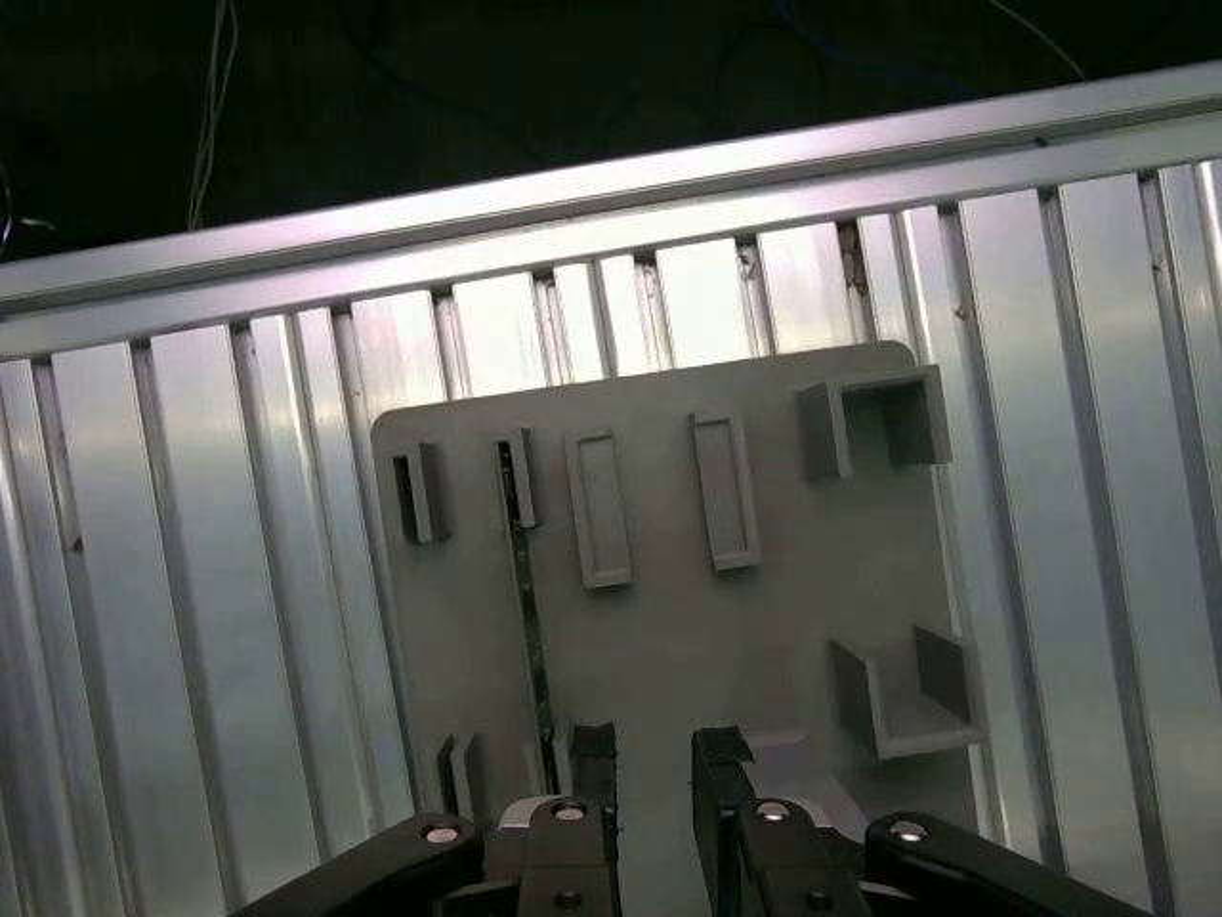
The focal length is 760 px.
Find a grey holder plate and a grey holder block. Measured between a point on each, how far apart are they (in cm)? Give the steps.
Grey holder plate: pixel (732, 524), depth ≈ 27.4 cm
Grey holder block: pixel (902, 715), depth ≈ 26.4 cm
Gap in the image plane ≈ 8.9 cm
Depth gap = 27.4 - 26.4 = 1.0 cm
Total distance = sqrt(gap in the image plane^2 + depth gap^2) = sqrt(8.9^2 + 1.0^2) = 9.0 cm
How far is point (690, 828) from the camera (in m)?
0.28
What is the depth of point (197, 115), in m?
1.09
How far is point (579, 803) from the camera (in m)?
0.11
